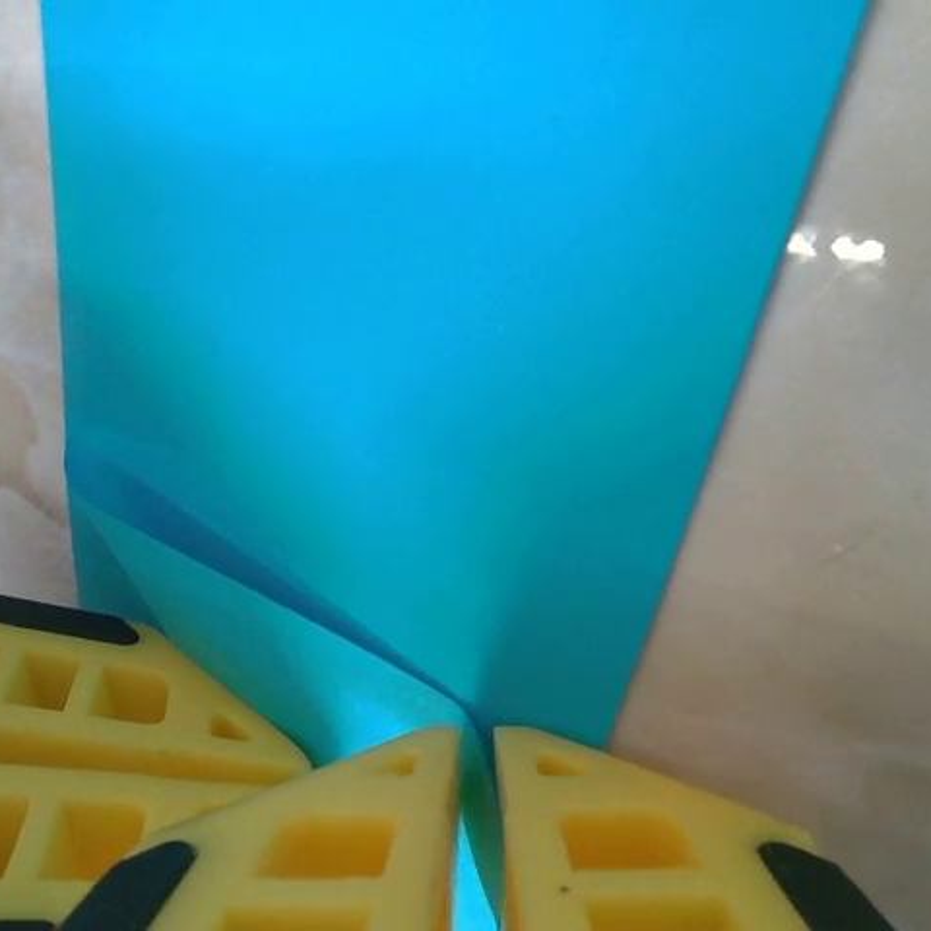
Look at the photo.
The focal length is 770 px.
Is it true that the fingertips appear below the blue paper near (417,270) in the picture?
Yes.

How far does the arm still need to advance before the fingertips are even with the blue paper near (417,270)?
12mm.

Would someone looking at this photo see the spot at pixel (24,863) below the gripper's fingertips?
Yes.

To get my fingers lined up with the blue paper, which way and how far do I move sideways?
Left by 7mm.

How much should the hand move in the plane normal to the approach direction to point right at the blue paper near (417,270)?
Left by 7mm, up by 57mm.

